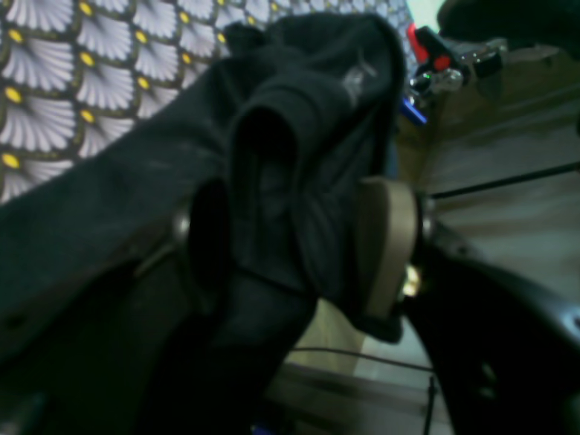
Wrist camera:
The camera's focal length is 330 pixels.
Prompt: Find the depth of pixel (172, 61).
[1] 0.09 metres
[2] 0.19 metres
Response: [2] 0.19 metres

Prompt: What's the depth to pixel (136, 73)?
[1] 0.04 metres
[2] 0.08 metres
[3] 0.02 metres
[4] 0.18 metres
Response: [4] 0.18 metres

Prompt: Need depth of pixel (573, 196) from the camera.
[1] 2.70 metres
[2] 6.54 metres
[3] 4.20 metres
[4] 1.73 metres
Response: [4] 1.73 metres

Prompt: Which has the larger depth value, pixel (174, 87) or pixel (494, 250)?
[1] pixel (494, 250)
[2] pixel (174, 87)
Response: [1] pixel (494, 250)

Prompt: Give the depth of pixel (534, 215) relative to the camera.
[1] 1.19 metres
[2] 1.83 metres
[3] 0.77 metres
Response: [2] 1.83 metres

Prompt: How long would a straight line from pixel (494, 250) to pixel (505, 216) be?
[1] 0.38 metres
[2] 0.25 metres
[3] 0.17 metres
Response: [2] 0.25 metres

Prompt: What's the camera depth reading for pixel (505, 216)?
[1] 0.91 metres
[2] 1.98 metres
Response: [2] 1.98 metres

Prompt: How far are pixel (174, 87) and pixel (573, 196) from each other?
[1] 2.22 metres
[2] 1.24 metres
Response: [1] 2.22 metres

